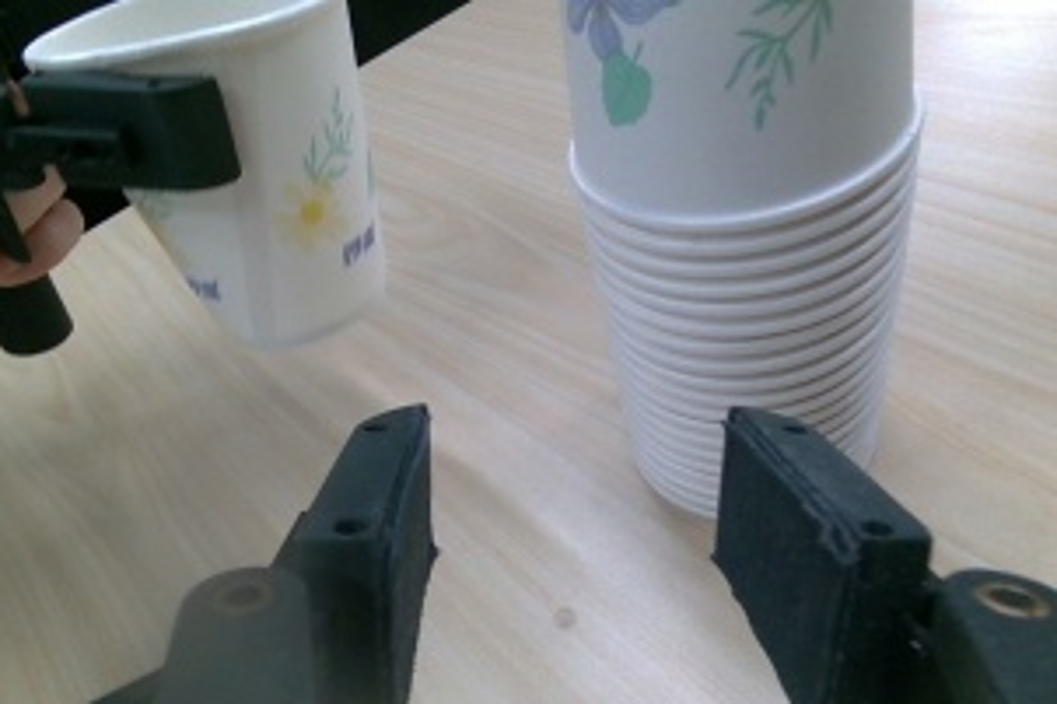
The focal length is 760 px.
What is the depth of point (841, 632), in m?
0.07
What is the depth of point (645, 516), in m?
0.22
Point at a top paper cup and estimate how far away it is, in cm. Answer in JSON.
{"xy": [740, 96], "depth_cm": 12.6}
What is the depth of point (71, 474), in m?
0.30
